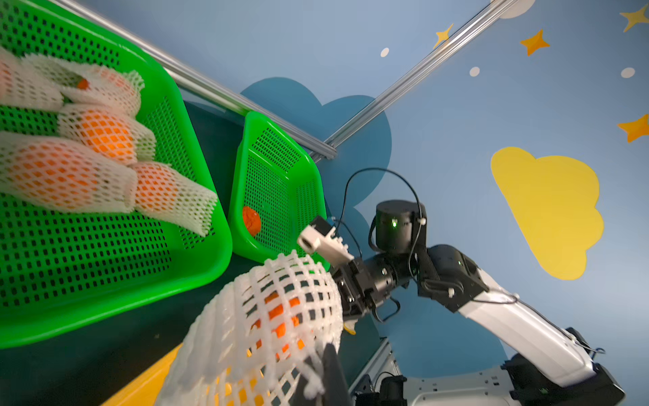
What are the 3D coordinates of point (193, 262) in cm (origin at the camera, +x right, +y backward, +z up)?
(-18.9, -33.9, -6.3)

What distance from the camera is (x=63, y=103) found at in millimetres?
293

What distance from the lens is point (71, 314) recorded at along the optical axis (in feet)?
0.629

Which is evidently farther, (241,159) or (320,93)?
(320,93)

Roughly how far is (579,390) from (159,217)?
624 mm

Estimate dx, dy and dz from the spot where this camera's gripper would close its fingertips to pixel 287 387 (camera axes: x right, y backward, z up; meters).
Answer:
(-0.020, -0.040, -0.044)

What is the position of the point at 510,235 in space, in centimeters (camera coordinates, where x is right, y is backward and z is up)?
(51.8, -62.0, -4.9)

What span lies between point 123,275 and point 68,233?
7.6cm

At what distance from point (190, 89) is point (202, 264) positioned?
365 mm

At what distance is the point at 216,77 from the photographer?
51.7 cm

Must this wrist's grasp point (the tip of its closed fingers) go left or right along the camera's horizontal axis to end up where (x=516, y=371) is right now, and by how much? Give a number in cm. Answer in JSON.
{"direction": "right", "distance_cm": 33.0}

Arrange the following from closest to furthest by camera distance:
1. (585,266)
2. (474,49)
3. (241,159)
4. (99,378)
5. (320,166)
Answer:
(99,378)
(241,159)
(585,266)
(474,49)
(320,166)

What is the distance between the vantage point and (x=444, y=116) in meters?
0.704

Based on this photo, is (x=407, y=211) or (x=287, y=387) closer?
(x=287, y=387)

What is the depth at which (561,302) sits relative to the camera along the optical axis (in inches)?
22.32

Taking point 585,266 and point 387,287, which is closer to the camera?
point 387,287

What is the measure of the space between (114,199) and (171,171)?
79mm

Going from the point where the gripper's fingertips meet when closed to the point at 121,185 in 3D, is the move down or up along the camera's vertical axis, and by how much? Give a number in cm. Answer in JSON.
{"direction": "up", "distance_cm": 8.6}

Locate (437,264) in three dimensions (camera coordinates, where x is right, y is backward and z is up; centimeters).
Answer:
(15.9, -30.9, -6.1)

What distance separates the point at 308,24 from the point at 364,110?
0.376 m

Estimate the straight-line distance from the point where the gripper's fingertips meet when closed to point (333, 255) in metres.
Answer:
0.227

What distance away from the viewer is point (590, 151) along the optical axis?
0.541 meters

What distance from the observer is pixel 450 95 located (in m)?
0.695

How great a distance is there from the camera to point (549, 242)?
580mm

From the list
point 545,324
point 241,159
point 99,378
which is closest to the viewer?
point 99,378

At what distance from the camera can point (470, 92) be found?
66.6cm

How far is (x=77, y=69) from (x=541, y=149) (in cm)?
92.4
